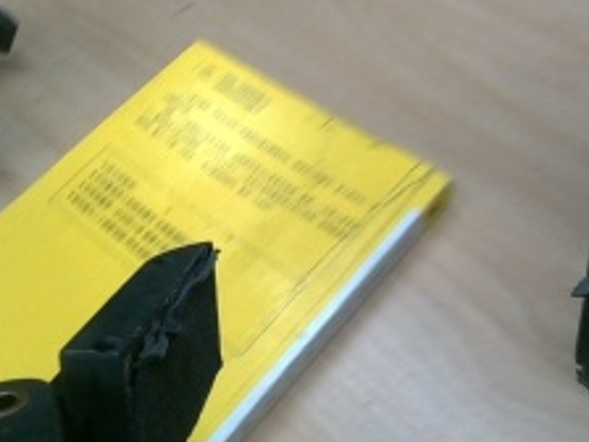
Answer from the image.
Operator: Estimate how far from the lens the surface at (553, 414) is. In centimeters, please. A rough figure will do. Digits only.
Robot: 17
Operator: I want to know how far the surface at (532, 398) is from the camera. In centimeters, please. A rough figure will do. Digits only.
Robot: 18
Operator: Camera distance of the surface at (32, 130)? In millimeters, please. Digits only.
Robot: 320
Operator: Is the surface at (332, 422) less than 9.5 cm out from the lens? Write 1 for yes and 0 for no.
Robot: 0
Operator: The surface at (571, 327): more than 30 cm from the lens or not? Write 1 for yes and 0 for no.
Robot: 0
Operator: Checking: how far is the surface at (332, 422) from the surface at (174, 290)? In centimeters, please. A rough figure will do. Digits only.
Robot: 12
